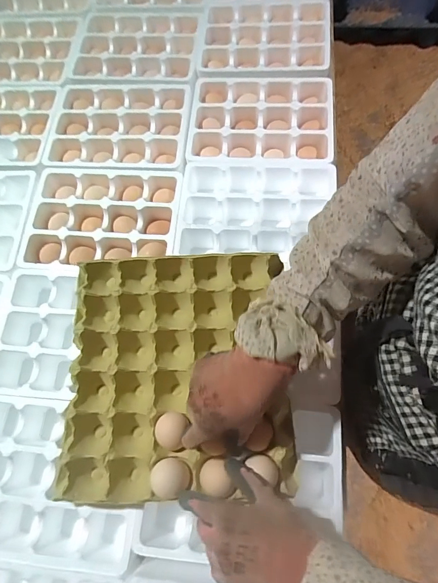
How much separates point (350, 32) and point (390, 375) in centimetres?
248.8

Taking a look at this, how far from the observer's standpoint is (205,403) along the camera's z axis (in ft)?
1.152

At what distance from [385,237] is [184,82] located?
1.833ft

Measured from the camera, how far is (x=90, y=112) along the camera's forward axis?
2.237 ft

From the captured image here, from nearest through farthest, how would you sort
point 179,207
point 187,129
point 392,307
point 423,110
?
point 423,110, point 392,307, point 179,207, point 187,129

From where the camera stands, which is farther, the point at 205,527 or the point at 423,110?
the point at 205,527

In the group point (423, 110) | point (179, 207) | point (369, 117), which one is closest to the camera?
point (423, 110)

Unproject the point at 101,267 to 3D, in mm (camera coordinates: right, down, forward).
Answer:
(-164, -34, 511)

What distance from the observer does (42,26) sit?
797 millimetres

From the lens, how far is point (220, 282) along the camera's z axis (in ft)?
1.605

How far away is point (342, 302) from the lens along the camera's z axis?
0.336 meters

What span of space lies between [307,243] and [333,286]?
53mm

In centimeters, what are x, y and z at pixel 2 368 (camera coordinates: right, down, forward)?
(-31.1, 11.1, 52.5)

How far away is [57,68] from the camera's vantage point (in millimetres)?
727

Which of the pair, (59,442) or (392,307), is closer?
(392,307)

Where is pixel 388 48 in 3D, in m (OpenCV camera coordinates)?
(1.024, -1.474, 2.206)

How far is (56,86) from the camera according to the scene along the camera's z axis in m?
0.717

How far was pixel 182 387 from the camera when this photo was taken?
0.480 metres

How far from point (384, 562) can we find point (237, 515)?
1100 mm

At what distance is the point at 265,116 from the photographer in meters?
0.663

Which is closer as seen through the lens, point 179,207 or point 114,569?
point 114,569

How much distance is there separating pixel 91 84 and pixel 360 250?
0.649 meters

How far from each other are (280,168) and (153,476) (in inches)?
19.04
